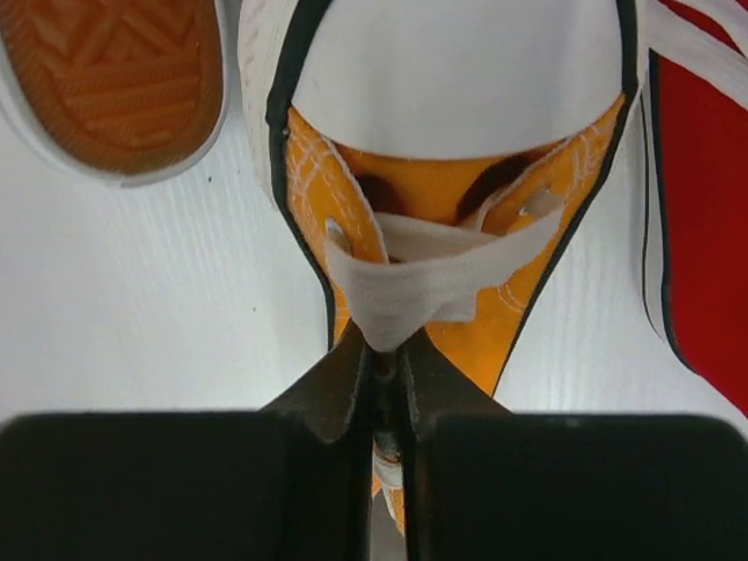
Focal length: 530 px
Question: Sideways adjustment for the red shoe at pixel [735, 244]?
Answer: right 10.0cm

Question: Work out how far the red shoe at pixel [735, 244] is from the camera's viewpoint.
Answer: ~15.1cm

